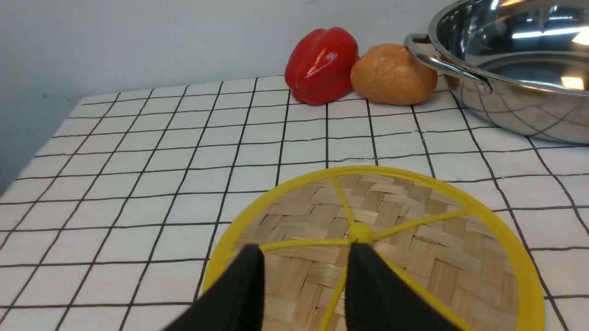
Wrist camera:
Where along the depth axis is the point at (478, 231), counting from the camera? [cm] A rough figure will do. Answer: Around 28 centimetres.
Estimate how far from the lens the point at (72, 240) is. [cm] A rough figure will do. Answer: Around 35 centimetres.
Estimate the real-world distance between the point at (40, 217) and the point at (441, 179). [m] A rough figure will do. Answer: Around 0.35 metres.
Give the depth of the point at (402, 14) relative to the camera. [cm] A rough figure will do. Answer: Around 50 centimetres.
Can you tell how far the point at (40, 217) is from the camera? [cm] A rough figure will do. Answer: Around 37 centimetres.
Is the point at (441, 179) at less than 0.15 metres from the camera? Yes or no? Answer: No.
